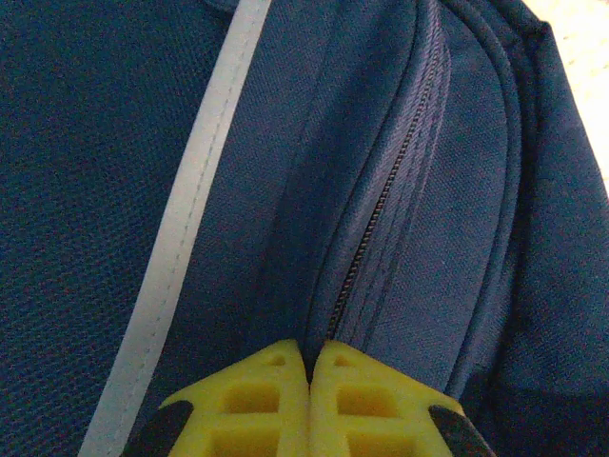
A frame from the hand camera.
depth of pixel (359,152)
10.1 cm
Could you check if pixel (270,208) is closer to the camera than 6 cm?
no
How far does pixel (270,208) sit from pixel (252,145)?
1.9 cm
